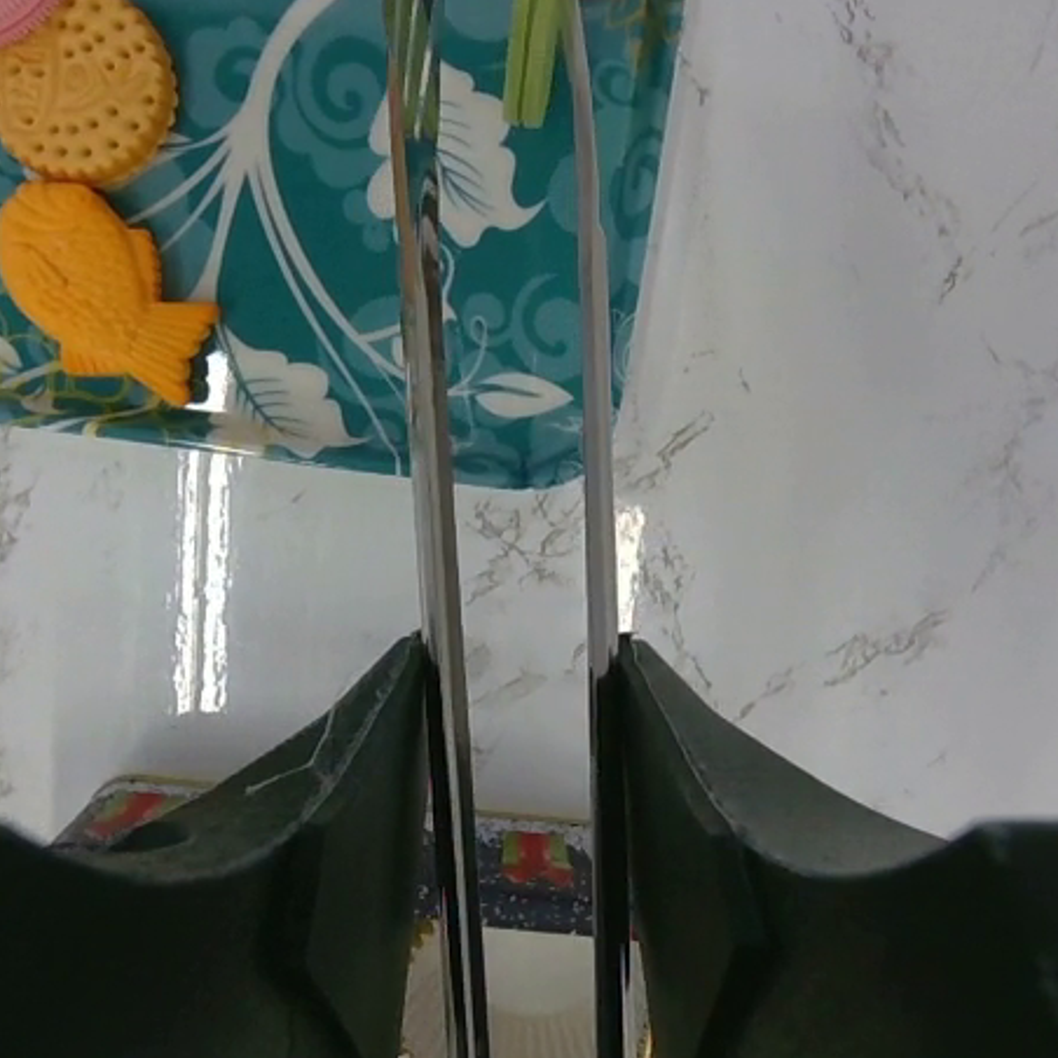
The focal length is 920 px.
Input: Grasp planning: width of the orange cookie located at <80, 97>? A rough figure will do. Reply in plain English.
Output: 5 cm wide.
